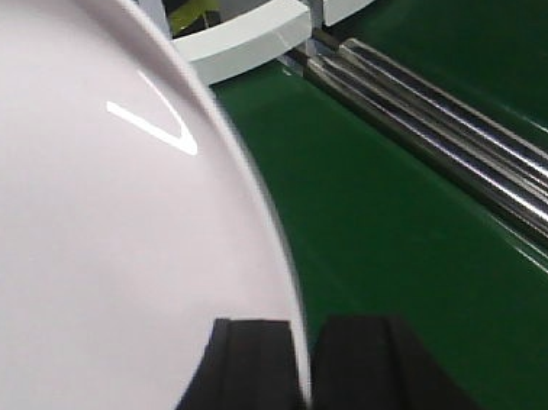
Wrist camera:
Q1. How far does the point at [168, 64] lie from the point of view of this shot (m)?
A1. Approximately 0.132 m.

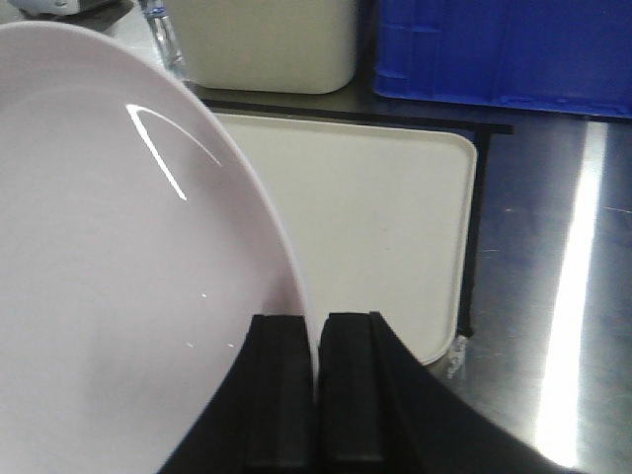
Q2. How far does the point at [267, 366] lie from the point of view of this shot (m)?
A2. Approximately 0.095 m.

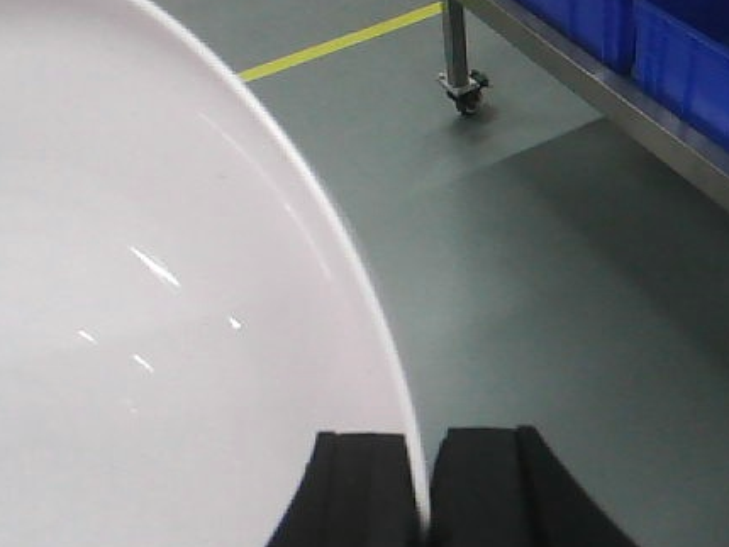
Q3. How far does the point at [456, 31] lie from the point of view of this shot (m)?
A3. Approximately 1.823 m.

